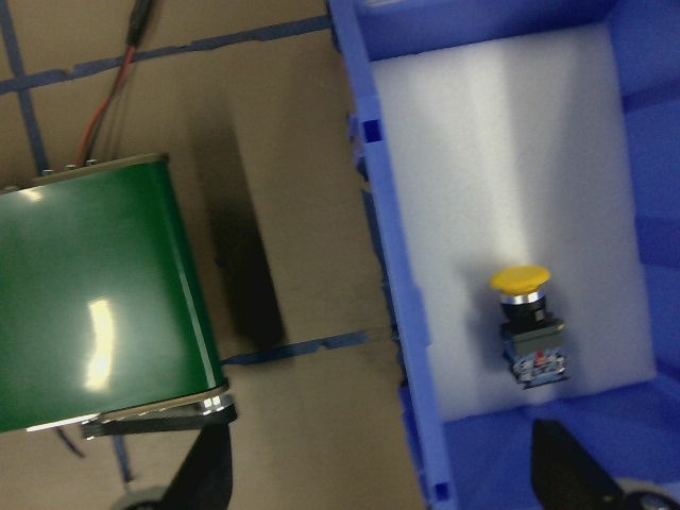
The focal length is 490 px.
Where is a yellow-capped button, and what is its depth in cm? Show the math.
Location: (517, 281)
Edges: (490, 280), (547, 280)
Apparent size = 547 - 490 = 57 px
True size ~ 3.7 cm
Depth = focal length * true size / apparent size = 490 * 3.7 / 57 = 31.8 cm
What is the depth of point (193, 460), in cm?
12.3
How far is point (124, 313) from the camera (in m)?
0.316
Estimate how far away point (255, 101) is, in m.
0.370
